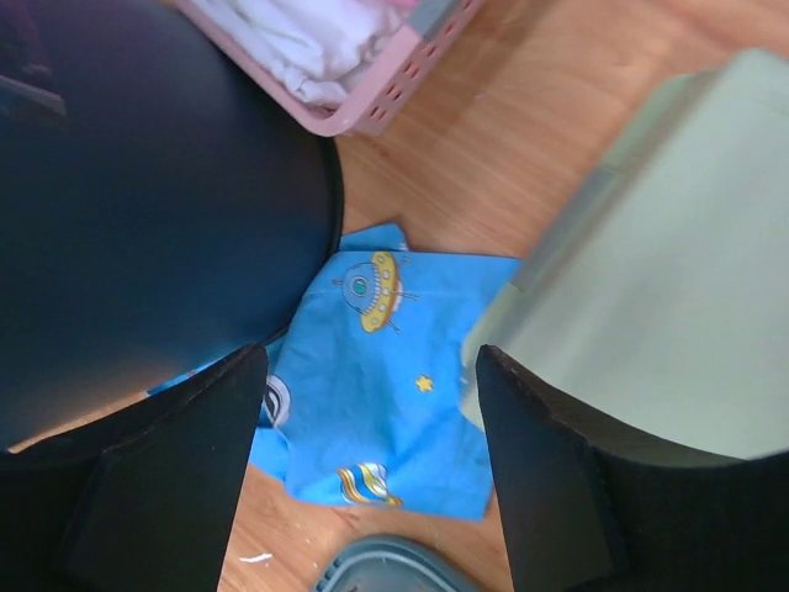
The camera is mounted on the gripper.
the basket @ column 434, row 25 side relative to gripper (left/right) = right
depth at the basket @ column 434, row 25 = 0.211 m
